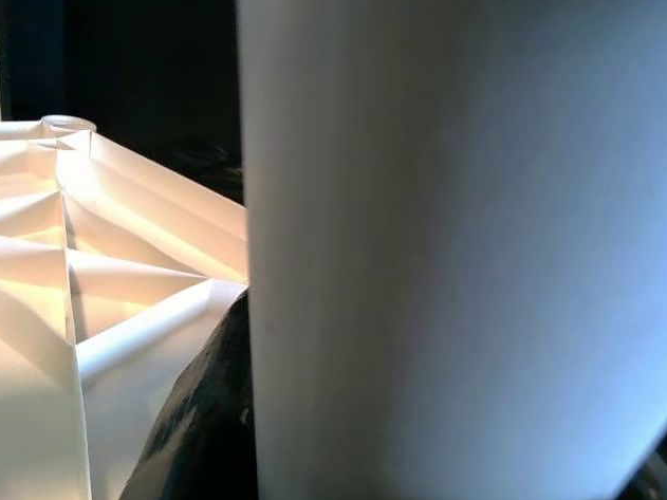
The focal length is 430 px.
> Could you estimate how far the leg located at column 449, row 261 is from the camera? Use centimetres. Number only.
4.9
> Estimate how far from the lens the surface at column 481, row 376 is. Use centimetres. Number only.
5.4
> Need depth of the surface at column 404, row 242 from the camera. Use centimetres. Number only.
4.9
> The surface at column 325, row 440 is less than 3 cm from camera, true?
no
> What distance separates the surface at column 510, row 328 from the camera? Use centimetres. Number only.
5.1
